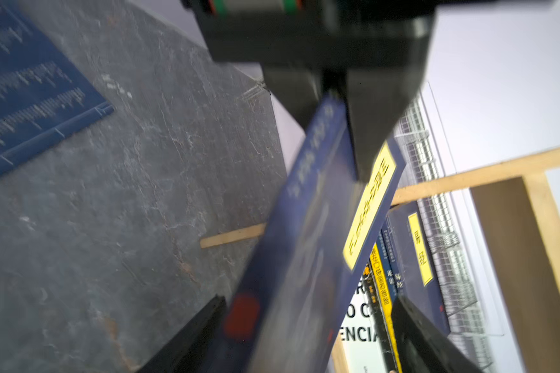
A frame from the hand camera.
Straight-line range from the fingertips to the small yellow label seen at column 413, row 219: 270 millimetres.
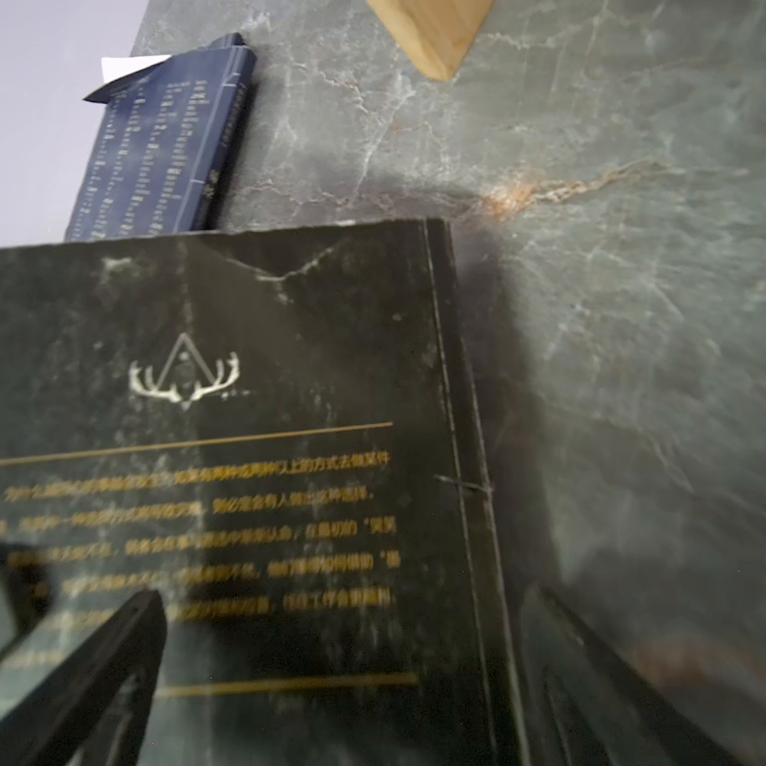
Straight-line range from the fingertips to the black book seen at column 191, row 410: 56 millimetres.
